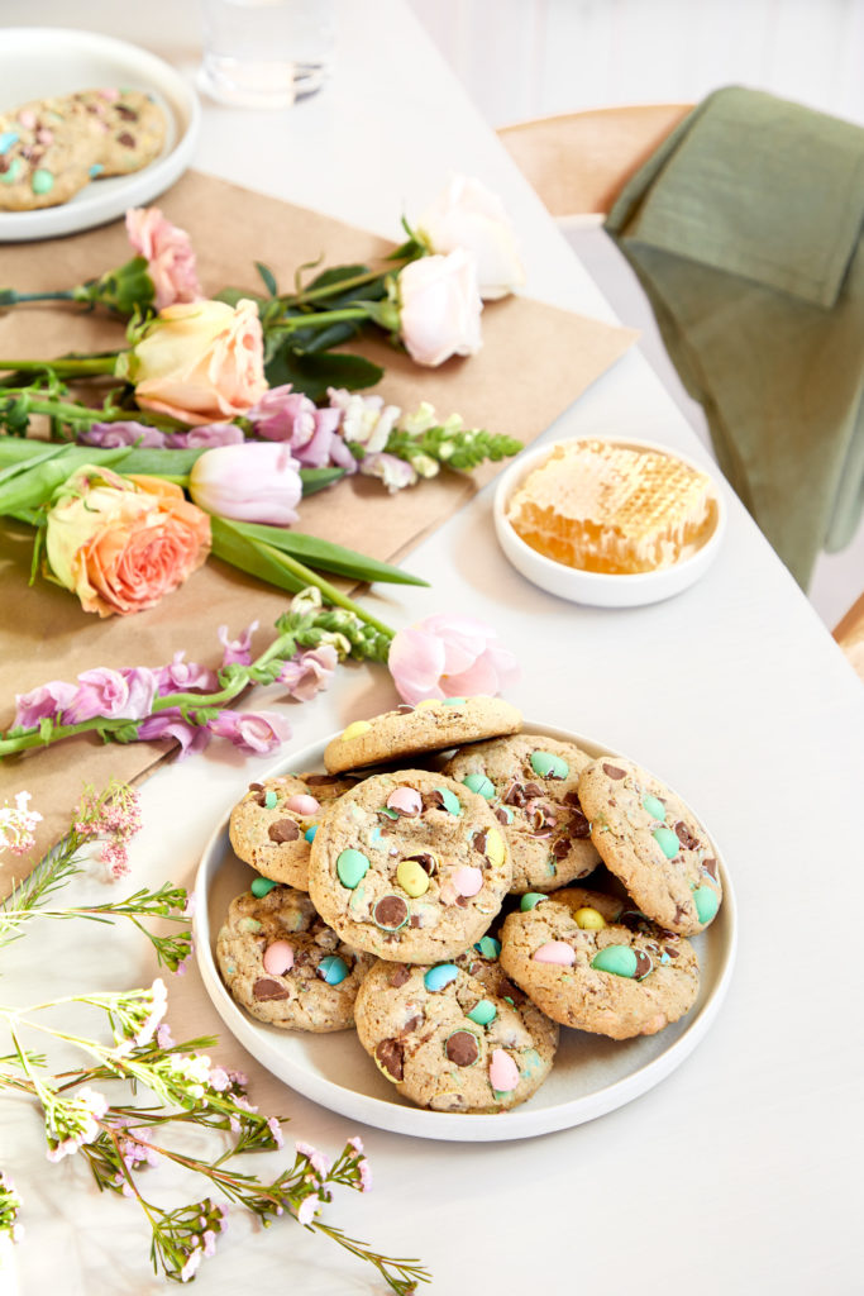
**Question:** Distance of the honey in bowl at 612,508 relative to the pile of cookie at 466,900 in mm? Return JSON.
**Answer:** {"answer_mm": 282}

**Question:** Estimate depth: the pile of cookie at 466,900. Answer in mm. Return JSON.
**Answer:** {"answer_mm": 655}

**Question:** Depth reading at the white bowl at 600,580 in mm? Return JSON.
**Answer:** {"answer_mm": 864}

**Question:** closest to cam between the honey in bowl at 612,508 and the cookie with pastel candy at 420,730? Return JSON.
**Answer:** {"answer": "cookie with pastel candy"}

**Question:** is the spot at 296,672 nearer to camera compared to the spot at 624,799
Return JSON.
**Answer:** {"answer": false}

**Question:** Nearer to camera: the spot at 137,970, or the spot at 516,508? Return JSON.
**Answer:** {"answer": "spot at 137,970"}

**Question:** Can you measure the cookie with pastel candy at 420,730 to the white bowl at 600,580 in mm? Return JSON.
**Answer:** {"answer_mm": 198}

**Question:** The spot at 137,970 to the spot at 296,672, how far in mm? Return JSON.
**Answer:** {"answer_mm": 163}

